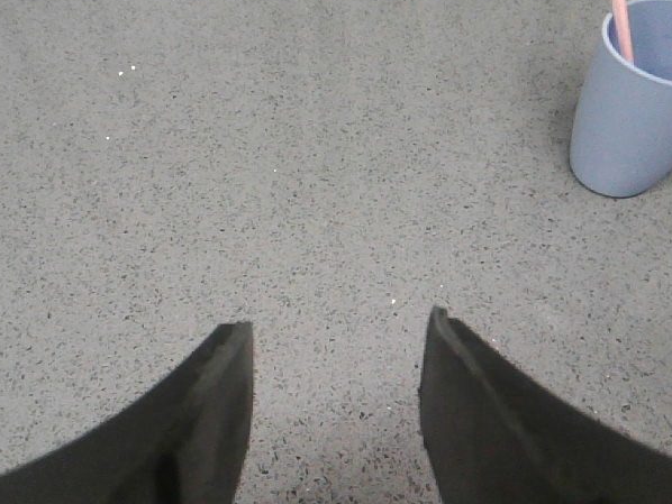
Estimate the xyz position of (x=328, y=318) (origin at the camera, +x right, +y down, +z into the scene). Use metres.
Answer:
(-0.004, 0.039, 0.329)

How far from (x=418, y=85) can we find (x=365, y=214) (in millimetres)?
135

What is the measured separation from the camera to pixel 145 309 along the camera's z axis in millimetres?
338

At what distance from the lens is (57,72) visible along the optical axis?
463 millimetres

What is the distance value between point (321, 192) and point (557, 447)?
31.9cm

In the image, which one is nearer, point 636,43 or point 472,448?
point 472,448

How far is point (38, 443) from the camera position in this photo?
298 mm

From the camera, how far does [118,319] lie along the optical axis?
33.6 cm

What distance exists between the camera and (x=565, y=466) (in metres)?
0.068

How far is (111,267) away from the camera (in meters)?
0.355

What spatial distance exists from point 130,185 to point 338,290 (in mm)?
172

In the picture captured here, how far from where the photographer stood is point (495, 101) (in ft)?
1.382

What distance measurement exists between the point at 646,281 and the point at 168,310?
0.945 feet

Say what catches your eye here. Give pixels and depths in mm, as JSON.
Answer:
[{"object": "blue cup", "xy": [635, 106], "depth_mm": 295}, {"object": "chopstick", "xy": [621, 17], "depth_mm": 299}]

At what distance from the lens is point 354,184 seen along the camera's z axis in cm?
38.3

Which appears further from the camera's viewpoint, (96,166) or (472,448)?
(96,166)

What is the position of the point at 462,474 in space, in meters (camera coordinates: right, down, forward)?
(0.021, 0.038, 0.096)
